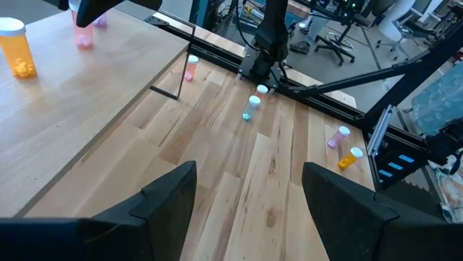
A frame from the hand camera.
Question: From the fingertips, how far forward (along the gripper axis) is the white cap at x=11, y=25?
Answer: 16.7 centimetres

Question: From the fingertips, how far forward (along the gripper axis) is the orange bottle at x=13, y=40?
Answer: 16.7 centimetres

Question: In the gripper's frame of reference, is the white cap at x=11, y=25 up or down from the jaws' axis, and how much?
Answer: 7.7 centimetres up

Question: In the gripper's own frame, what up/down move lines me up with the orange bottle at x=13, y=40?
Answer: 6.2 centimetres up

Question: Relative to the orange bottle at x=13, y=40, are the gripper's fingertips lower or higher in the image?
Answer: Lower

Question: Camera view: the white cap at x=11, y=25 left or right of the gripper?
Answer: Left

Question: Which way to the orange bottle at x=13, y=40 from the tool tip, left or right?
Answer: Left

